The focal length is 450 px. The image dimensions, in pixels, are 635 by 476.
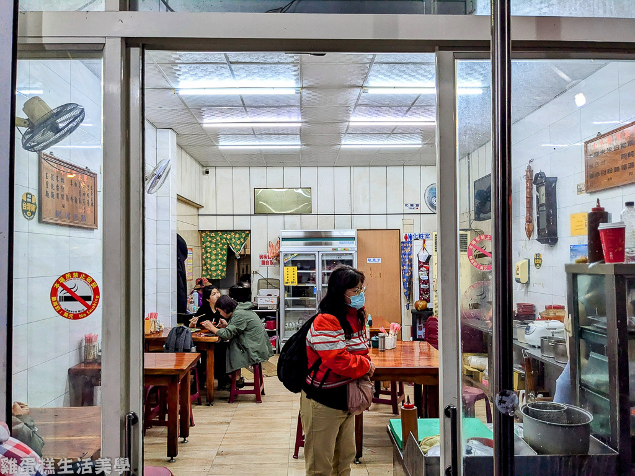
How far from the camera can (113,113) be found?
4.29 ft

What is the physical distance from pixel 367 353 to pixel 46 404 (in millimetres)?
1894

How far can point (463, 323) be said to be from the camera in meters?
1.38

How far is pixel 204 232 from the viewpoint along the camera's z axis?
7.93m

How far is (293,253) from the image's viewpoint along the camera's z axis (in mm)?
7523

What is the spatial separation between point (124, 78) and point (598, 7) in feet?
4.86

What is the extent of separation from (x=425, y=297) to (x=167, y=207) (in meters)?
4.44

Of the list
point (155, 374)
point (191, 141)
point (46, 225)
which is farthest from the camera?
point (191, 141)

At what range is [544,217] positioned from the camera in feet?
4.52

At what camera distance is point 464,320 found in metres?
1.38

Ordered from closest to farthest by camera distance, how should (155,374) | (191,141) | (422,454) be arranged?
(422,454) → (155,374) → (191,141)

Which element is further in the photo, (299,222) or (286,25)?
(299,222)

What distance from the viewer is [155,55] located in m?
3.54

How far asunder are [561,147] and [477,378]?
30.4 inches

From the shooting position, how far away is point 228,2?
140cm

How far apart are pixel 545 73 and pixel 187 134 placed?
5197 mm

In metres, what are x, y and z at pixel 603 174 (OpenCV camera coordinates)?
(0.91, -0.20, 1.42)

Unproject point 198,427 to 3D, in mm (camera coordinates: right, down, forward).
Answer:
(-1153, 1846, 4328)

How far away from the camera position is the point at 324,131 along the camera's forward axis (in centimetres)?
585

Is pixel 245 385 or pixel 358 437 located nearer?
pixel 358 437

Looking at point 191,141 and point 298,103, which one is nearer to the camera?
point 298,103

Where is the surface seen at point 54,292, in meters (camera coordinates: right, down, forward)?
(-0.76, 0.16, 1.28)

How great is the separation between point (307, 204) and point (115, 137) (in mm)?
6742
